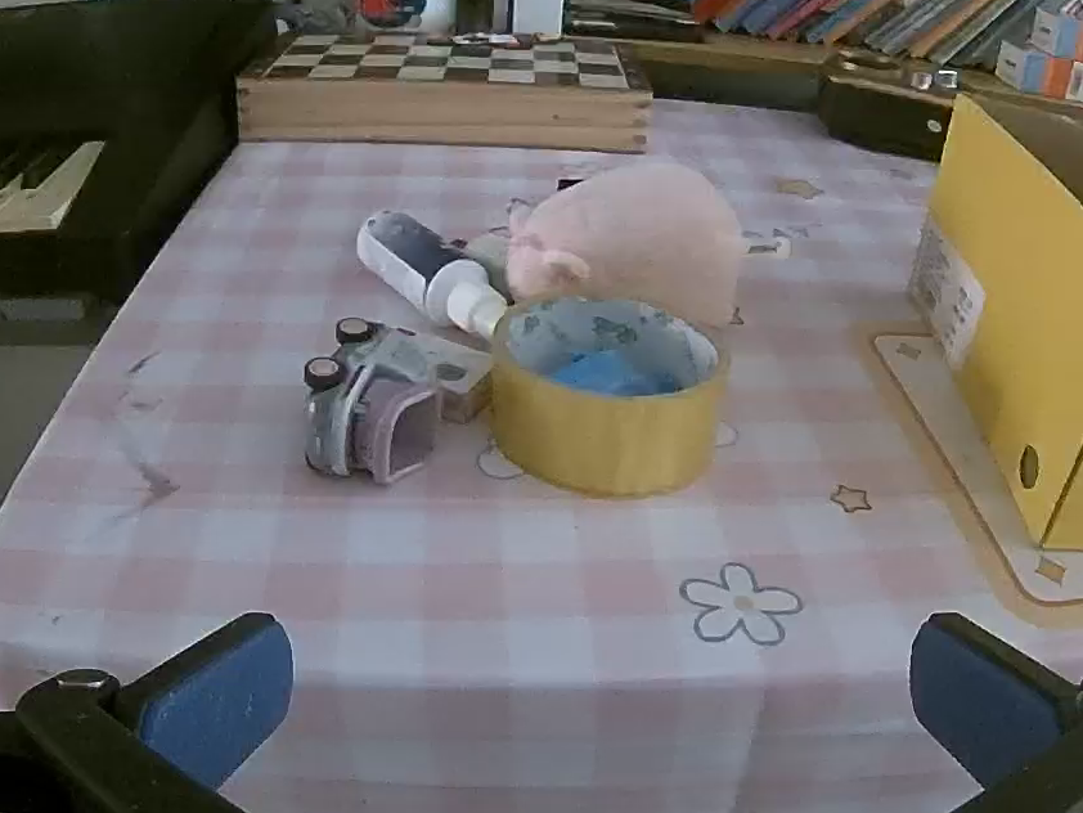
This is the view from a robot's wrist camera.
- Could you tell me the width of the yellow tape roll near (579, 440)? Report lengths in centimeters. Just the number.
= 8.5
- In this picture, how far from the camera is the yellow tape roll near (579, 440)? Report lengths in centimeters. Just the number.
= 34.9
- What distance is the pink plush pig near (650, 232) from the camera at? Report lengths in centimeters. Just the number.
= 42.6
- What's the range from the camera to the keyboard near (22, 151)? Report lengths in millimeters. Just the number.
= 560
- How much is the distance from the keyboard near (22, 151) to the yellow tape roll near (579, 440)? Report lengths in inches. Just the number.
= 18.8
